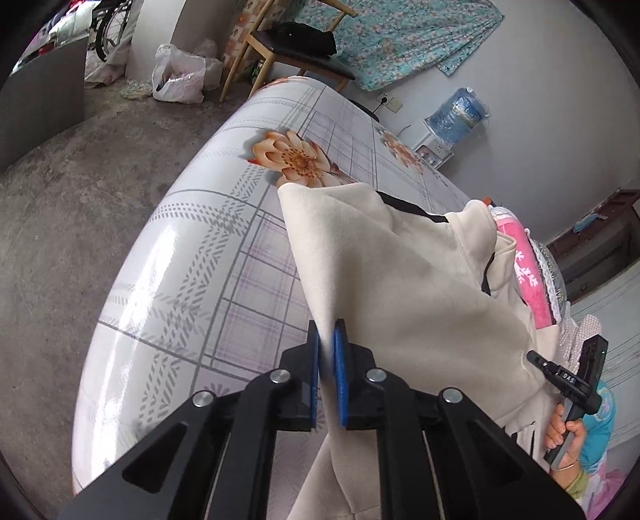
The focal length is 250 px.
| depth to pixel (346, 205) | 15.6 centimeters. |
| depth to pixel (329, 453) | 10.1 centimeters. |
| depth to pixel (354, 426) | 6.5 centimeters. |
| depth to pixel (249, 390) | 7.0 centimeters. |
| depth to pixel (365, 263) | 15.1 centimeters. |
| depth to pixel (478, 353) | 19.6 centimeters. |
